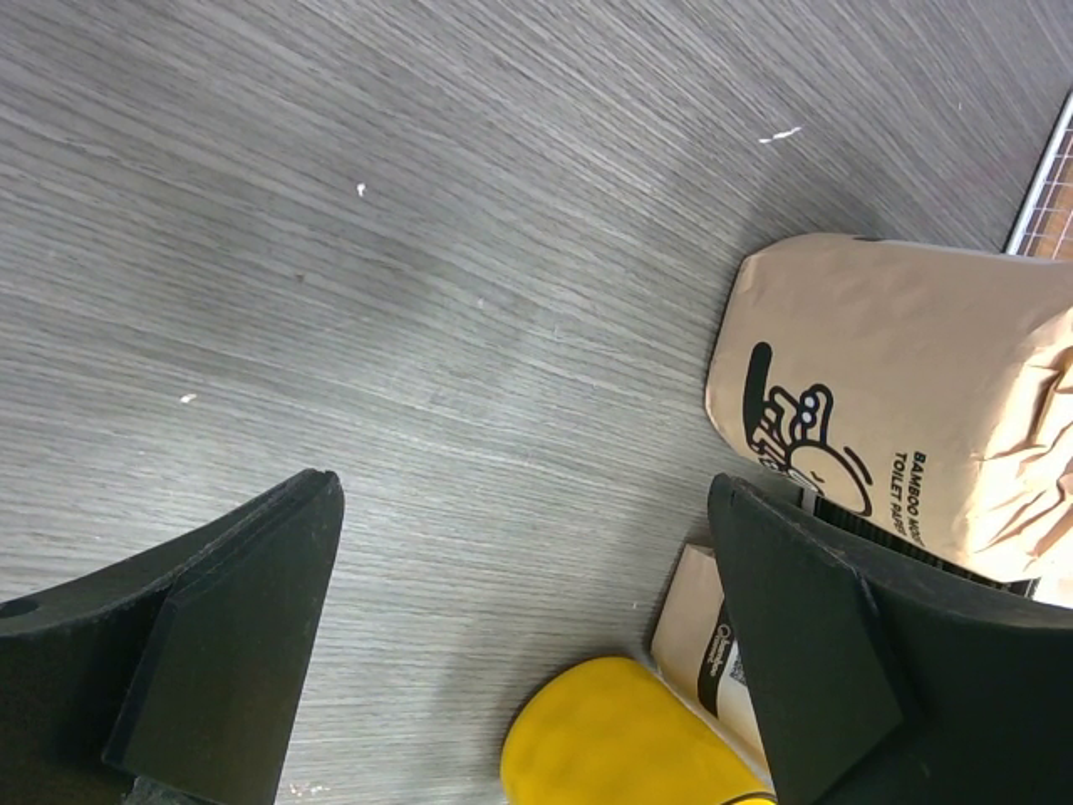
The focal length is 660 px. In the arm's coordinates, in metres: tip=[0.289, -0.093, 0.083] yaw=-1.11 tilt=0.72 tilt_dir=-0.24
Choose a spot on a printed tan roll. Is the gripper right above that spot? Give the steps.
Printed tan roll: pixel (896, 376)
Where the gripper would land: (414, 398)
Gap right in the image ~ 0.122 m
Gap up in the image ~ 0.010 m
Image right, in the arm's axes = (cos(yaw), sin(yaw)) = (cos(-1.11), sin(-1.11)) = (0.445, -0.896)
Image up, in the arm's axes = (-sin(yaw), cos(yaw)) = (0.896, 0.445)
Move = gap right * image right + gap up * image up = 0.122 * (0.445, -0.896) + 0.010 * (0.896, 0.445) = (0.063, -0.105) m
New position = tip + move = (0.289, -0.093) + (0.063, -0.105) = (0.352, -0.198) m
Length of the move = sqrt(0.063**2 + (-0.105)**2) = 0.122 m
Lined up (within 0.02 m)? 0.122 >= 0.02, so no
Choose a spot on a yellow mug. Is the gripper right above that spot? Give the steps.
Yellow mug: pixel (606, 737)
Where the gripper would land: (414, 398)
Gap right in the image ~ 0.053 m
Gap up in the image ~ -0.134 m
Image right, in the arm's axes = (cos(yaw), sin(yaw)) = (cos(-1.11), sin(-1.11)) = (0.445, -0.896)
Image up, in the arm's axes = (-sin(yaw), cos(yaw)) = (0.896, 0.445)
Move = gap right * image right + gap up * image up = 0.053 * (0.445, -0.896) + (-0.134) * (0.896, 0.445) = (-0.096, -0.107) m
New position = tip + move = (0.289, -0.093) + (-0.096, -0.107) = (0.193, -0.200) m
Length of the move = sqrt((-0.096)**2 + (-0.107)**2) = 0.144 m
Lined up (within 0.02 m)? 0.144 >= 0.02, so no
